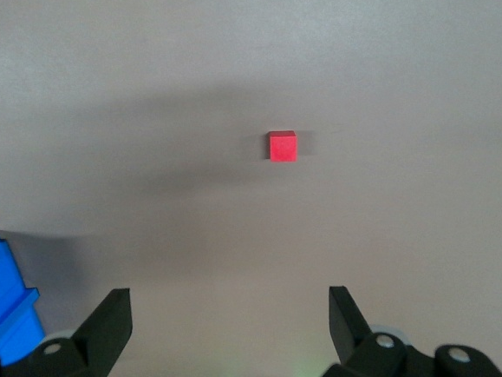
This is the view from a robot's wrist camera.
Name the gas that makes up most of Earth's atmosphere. Nitrogen
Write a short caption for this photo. A small red cube beyond black gripper fingers
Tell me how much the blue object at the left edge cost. I can't tell what the blue object cost from a photo.
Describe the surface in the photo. It is a plain, smooth, greyish-beige surface with soft shadows on it.
From the wrist cam's point of view, where is the red cube at x=283, y=145 relative to the gripper's aim, horizontally and vertically, in cm? Answer in JSON. Use signs: + is right and up. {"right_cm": 5, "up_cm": 6}
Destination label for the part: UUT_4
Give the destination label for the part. UUT_4
